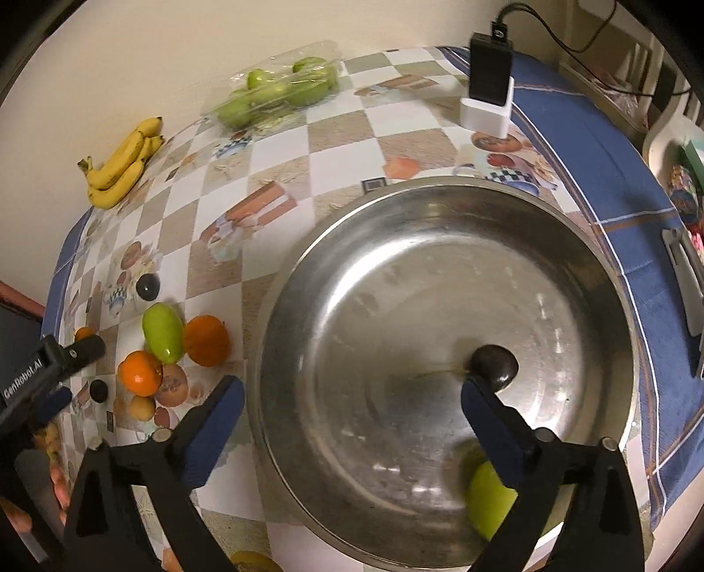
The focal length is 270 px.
the steel bowl at (396, 286) z-depth:
16.9 centimeters.
depth separation the green fruit at (489, 497) to the white dock at (484, 117):
8.3 centimeters.
the dark fruit at (493, 365) camera distance:
12.3 centimeters.
d(the dark fruit at (493, 365), the white dock at (484, 117)):
21.7 centimeters.
point (494, 151) or point (184, 145) farther away:
Point (184, 145).
camera depth of point (409, 520):
11.7 centimeters.
